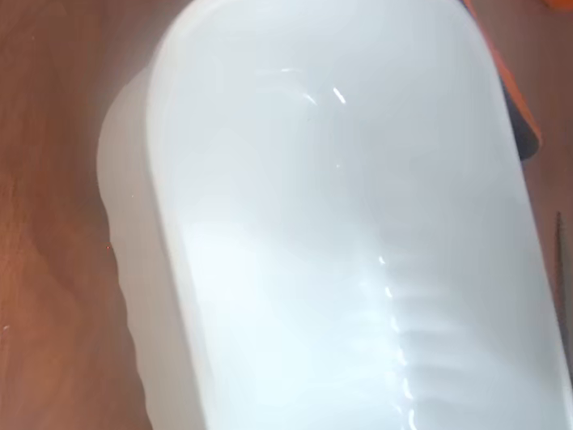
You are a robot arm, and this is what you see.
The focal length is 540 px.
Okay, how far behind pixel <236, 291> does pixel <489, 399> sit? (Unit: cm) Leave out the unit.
4.2
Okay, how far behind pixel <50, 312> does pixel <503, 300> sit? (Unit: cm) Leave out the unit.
9.8
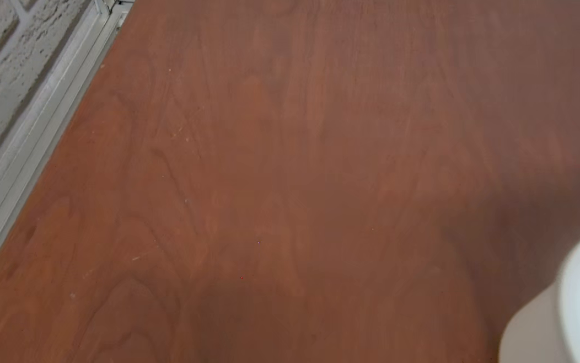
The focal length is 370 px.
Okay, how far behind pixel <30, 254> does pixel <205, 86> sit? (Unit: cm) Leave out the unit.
9.3
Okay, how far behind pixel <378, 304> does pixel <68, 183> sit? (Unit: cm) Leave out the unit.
3.2
